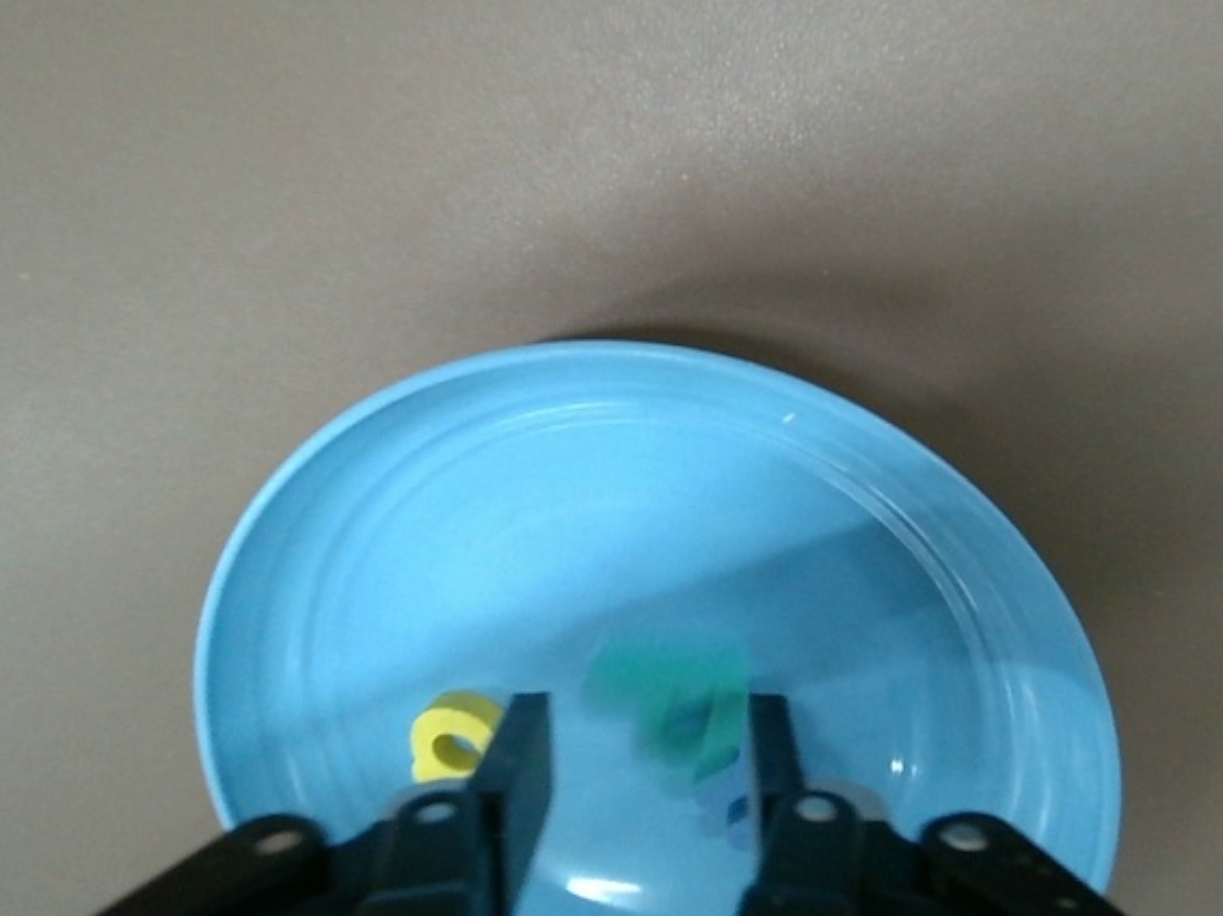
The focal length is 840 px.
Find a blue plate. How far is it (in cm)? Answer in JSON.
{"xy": [526, 506], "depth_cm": 18.2}
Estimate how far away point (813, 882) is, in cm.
9.5
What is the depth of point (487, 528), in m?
0.184
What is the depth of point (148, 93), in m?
0.173
